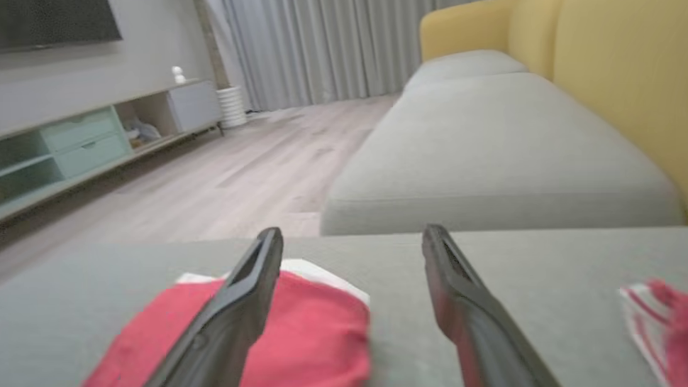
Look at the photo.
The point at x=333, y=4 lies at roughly 3.37 m from the camera.
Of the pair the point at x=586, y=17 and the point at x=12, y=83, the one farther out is the point at x=12, y=83.
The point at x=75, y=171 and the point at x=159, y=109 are 0.83 m apart.
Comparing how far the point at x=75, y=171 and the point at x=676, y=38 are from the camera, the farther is the point at x=75, y=171.
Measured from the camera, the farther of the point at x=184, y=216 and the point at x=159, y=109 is the point at x=159, y=109.
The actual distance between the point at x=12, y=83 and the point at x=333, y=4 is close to 2.55 m.
